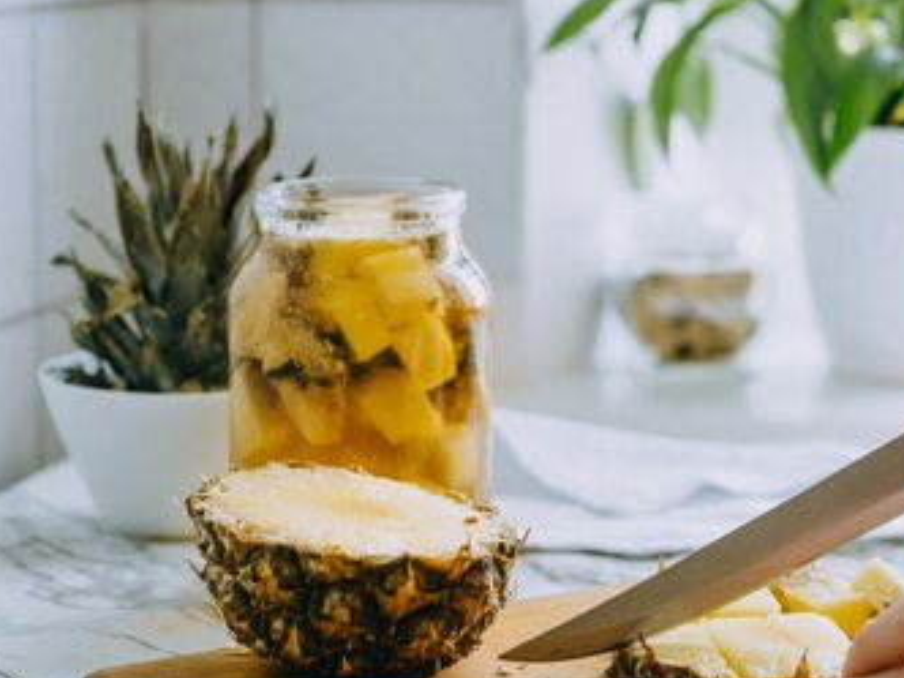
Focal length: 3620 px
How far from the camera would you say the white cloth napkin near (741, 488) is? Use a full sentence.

The white cloth napkin near (741, 488) is at a depth of 1.76 m.

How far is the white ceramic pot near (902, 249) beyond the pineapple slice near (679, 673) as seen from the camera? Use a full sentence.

Taking the pineapple slice near (679, 673) as the reference, the white ceramic pot near (902, 249) is farther away by 0.59 m.

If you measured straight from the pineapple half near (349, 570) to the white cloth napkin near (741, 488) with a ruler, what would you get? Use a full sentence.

The pineapple half near (349, 570) and the white cloth napkin near (741, 488) sit about 0.40 m from each other.

